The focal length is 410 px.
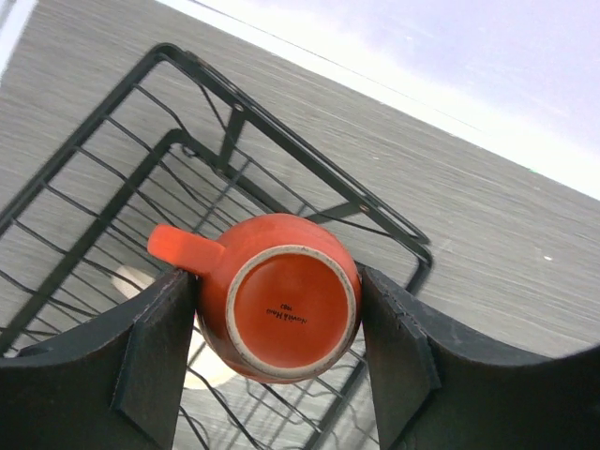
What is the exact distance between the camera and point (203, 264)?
0.422 feet

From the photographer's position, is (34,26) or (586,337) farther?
(586,337)

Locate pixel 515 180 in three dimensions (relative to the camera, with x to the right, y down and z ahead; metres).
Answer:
(0.296, -0.061, 0.568)

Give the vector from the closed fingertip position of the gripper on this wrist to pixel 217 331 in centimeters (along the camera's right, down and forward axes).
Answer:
(-1.7, 1.4, -2.5)

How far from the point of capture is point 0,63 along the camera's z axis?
1.375ft

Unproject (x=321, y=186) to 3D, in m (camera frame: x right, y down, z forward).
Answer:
(0.025, -0.047, 0.495)

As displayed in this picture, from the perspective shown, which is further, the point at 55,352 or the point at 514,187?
the point at 514,187

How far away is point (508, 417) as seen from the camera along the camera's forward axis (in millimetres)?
55

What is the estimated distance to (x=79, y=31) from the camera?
17.21 inches

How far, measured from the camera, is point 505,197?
561mm

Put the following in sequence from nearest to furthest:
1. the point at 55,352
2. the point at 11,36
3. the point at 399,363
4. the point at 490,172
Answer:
the point at 55,352 → the point at 399,363 → the point at 11,36 → the point at 490,172

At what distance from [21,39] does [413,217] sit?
0.496 meters

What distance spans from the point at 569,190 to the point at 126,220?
1.948ft

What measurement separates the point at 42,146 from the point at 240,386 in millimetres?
333

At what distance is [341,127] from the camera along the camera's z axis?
508 mm

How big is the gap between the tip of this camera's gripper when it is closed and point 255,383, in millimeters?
326

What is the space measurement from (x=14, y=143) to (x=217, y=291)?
0.414m

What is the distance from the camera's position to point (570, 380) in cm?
4.4

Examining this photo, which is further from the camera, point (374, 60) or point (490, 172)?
point (490, 172)

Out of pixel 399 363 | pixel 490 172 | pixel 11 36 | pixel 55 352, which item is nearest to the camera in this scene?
pixel 55 352

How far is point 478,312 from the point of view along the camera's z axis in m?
0.535

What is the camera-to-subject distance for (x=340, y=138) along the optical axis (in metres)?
0.507

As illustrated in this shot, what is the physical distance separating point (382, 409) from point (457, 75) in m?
0.462

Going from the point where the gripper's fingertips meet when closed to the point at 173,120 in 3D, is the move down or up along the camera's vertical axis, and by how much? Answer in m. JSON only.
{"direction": "up", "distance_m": 0.138}

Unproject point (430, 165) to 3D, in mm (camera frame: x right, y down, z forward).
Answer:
(170, -78, 535)

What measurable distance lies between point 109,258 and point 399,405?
0.380 metres

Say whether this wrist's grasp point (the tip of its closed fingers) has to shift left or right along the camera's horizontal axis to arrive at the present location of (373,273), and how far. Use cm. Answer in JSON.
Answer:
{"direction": "right", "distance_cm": 3.4}
